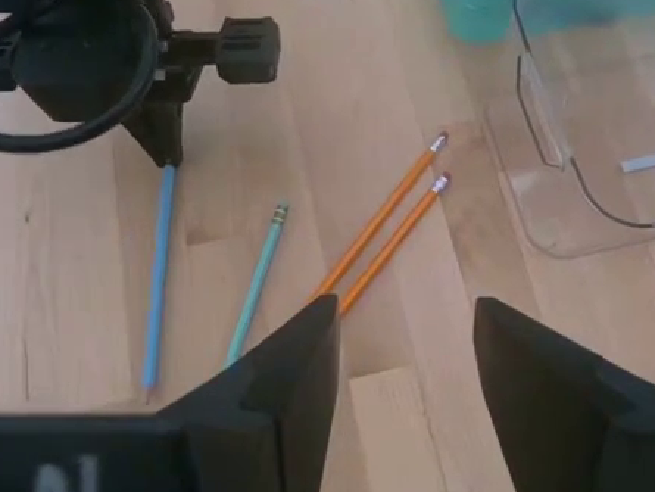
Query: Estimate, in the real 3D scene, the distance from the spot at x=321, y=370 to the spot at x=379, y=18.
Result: 38.2cm.
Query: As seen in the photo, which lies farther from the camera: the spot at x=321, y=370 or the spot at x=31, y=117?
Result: The spot at x=31, y=117.
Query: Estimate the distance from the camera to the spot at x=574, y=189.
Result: 34.4cm.
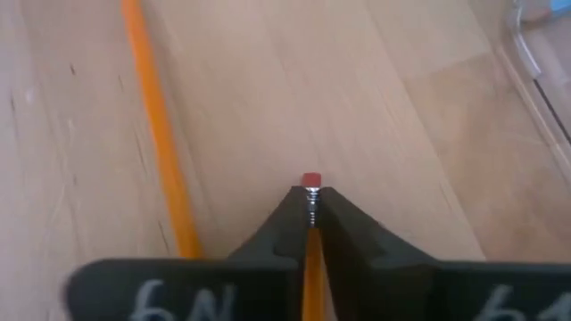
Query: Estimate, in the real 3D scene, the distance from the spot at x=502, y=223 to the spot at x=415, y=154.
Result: 4.2cm.
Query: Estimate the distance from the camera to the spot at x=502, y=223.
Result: 11.0cm.
